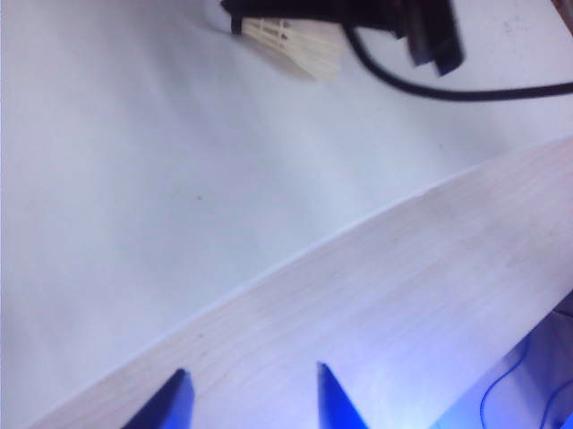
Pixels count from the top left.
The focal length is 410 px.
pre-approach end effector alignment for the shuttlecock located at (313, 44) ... 2 cm right; 5 cm up.
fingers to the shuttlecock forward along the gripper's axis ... 24 cm.
